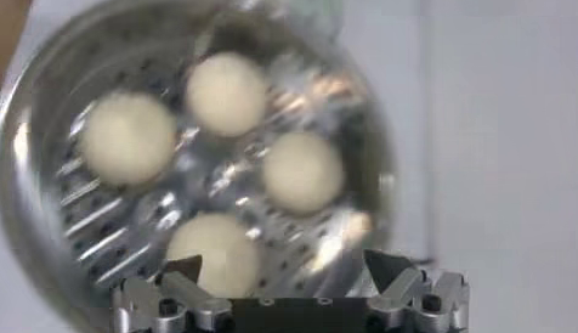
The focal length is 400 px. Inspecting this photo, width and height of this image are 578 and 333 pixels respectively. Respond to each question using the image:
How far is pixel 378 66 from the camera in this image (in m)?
0.652

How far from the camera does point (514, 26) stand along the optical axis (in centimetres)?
77.3

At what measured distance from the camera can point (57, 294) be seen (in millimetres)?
249

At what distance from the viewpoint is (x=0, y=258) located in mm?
413

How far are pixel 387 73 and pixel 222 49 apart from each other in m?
0.348

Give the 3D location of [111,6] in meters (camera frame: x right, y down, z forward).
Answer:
(-0.137, -0.122, 0.299)

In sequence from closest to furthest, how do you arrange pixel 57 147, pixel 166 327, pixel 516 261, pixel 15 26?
pixel 166 327, pixel 57 147, pixel 516 261, pixel 15 26

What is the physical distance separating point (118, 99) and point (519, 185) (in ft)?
2.004

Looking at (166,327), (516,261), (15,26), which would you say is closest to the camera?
(166,327)

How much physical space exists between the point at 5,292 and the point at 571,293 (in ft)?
2.464

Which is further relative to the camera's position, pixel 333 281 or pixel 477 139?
pixel 477 139

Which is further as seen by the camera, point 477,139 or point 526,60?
point 526,60

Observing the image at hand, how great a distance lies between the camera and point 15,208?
25.3 centimetres

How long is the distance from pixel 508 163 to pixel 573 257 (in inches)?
6.73

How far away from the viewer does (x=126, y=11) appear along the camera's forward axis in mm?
310

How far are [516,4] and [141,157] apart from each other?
80.0 centimetres

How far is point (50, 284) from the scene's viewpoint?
0.252 meters

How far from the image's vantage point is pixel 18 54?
1.588 feet

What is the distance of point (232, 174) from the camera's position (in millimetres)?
369

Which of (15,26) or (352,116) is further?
(15,26)

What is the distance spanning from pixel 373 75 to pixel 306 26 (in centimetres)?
31.0

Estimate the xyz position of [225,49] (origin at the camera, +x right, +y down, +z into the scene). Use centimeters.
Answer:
(-6.3, -11.5, 38.9)

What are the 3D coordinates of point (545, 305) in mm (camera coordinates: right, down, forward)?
(370, 201, 592)
